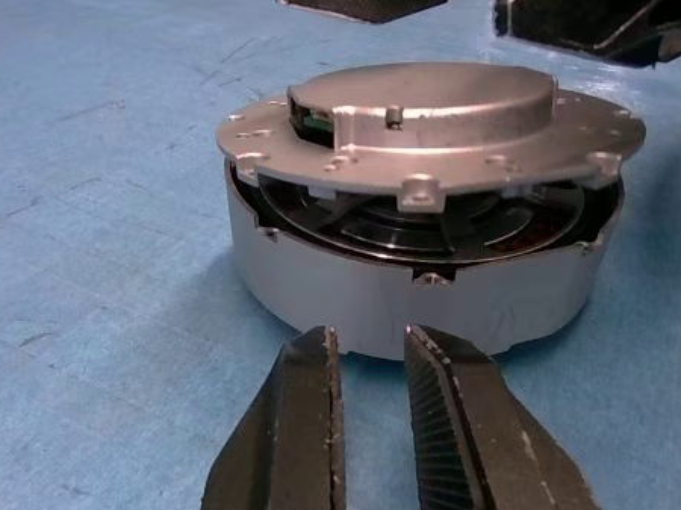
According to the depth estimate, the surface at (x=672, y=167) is 0.227 meters from the camera.
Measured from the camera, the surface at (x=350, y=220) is 0.124 meters away.
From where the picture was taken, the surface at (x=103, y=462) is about 0.110 meters away.
